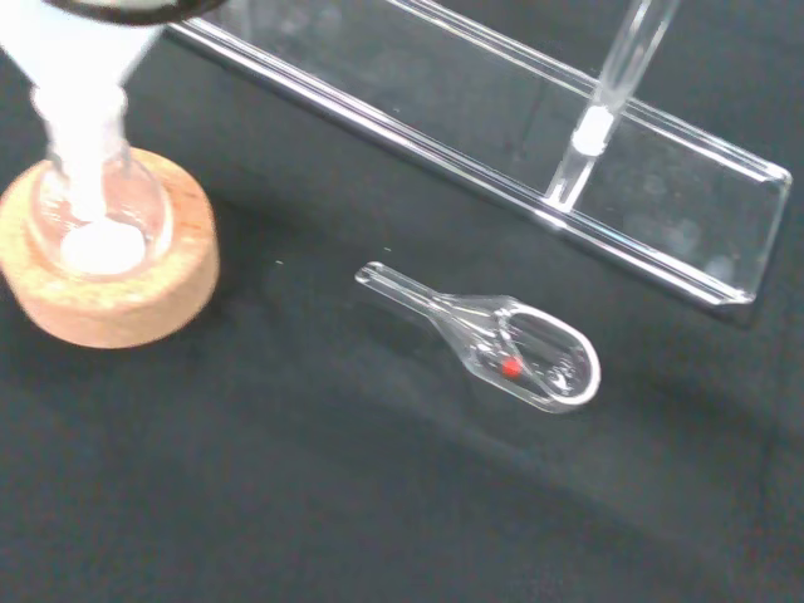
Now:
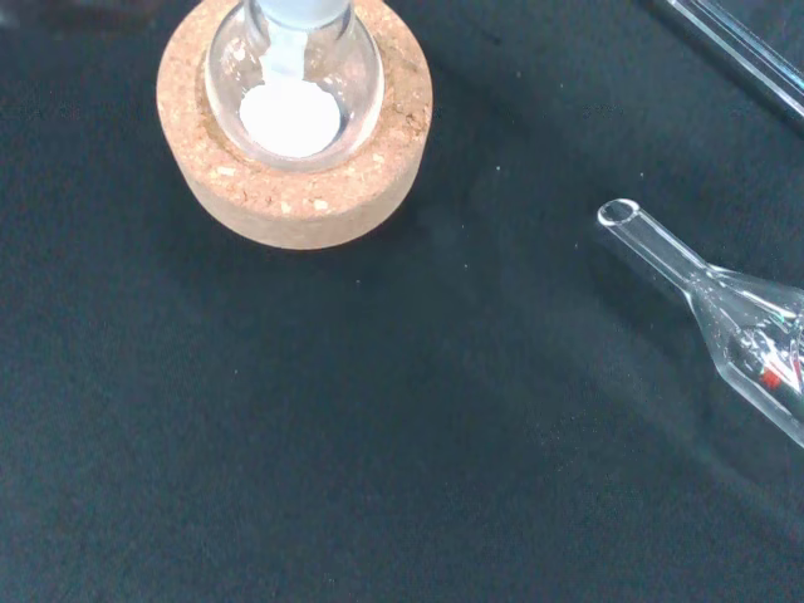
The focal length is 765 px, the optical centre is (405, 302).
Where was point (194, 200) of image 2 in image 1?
[38, 330]
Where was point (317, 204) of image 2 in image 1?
[131, 297]
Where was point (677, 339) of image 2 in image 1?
[437, 357]
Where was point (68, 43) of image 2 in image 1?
out of view
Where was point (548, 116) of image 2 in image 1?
[311, 223]
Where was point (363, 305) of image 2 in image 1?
[187, 378]
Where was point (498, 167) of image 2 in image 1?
[279, 261]
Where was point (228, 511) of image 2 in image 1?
[90, 558]
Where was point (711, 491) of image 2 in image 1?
[484, 460]
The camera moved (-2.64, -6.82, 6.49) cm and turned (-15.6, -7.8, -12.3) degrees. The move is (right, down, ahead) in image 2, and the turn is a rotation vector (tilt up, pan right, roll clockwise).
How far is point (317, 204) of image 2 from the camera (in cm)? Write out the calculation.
Match in image 1: (131, 297)
Lens distortion: small
Corrected for the turn = (131, 297) rotated by (15.6, 7.8, 12.3) degrees = (263, 40)
Disparity in y = 40 - 204 = -164 px
Pixels from centre = 40 - 302 = -262 px
Depth = (focal length * move down - pixels from centre * move ahead) / disparity = (765 * (-6.82) - (-262) * 6.49) / (-164) = (-5217.3 - (-1700.38)) / (-164) = -3516.92 / (-164) = 21.4 cm
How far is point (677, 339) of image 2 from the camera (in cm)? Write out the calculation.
Match in image 1: (437, 357)
Lens distortion: small
Corrected for the turn = (437, 357) rotated by (15.6, 7.8, 12.3) degrees = (554, 164)
Disparity in y = 164 - 339 = -175 px
Pixels from centre = 164 - 302 = -138 px
Depth = (focal length * move down - pixels from centre * move ahead) / disparity = (765 * (-6.82) - (-138) * 6.49) / (-175) = (-5217.3 - (-895.62)) / (-175) = -4321.68 / (-175) = 24.7 cm
